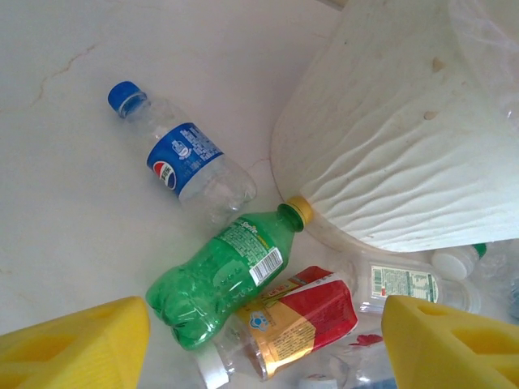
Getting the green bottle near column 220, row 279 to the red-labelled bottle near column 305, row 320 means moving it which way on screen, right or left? right
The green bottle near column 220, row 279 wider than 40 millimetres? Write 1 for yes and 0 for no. 1
